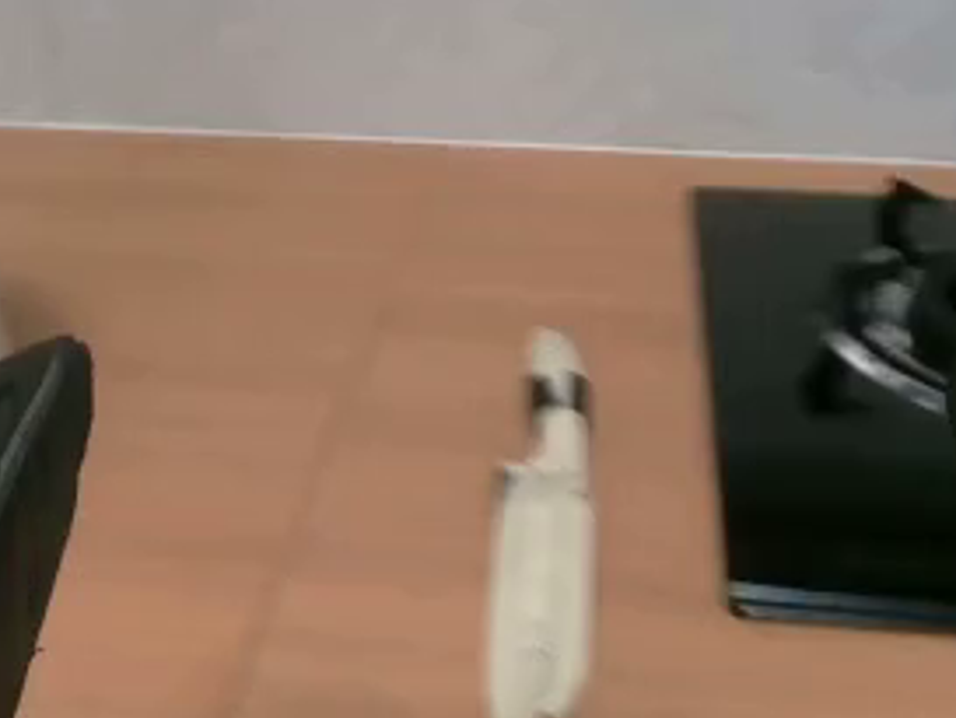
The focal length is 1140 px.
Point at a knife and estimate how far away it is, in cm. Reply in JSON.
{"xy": [544, 576], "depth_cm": 46.7}
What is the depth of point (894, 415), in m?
0.54
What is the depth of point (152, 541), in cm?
48.9
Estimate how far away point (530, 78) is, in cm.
87.1
